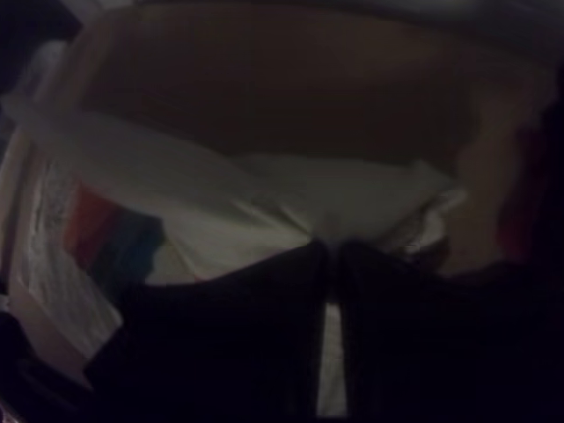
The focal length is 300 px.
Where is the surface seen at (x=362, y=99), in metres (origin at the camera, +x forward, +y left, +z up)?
(0.252, -0.072, 0.100)

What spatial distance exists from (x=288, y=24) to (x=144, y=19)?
12.64 inches

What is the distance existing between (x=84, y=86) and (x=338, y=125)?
482mm

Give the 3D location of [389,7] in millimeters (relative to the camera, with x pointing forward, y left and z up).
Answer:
(361, -154, 309)

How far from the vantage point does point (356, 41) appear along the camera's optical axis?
0.889 ft

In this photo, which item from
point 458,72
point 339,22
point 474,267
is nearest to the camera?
point 474,267

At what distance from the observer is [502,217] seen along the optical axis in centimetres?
18.9

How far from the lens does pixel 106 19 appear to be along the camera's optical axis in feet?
1.682

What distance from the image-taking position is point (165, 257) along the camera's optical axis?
0.260 meters

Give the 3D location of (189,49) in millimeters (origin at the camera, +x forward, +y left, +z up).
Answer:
(353, 134, 210)

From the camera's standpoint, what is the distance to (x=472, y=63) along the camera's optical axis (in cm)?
22.4

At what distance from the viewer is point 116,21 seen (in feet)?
1.585

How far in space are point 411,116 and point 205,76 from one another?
23.7 centimetres

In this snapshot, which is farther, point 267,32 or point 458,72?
point 267,32

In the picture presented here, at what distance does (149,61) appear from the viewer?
0.379 meters

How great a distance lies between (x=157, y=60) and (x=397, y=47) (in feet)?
1.068

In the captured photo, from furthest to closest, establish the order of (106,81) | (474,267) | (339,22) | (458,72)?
(106,81) → (339,22) → (458,72) → (474,267)

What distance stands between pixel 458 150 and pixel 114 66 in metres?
0.518

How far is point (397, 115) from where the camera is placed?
23.8cm

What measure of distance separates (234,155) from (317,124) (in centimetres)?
8.2

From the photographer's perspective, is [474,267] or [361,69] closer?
[474,267]

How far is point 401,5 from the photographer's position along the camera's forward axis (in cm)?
34.7
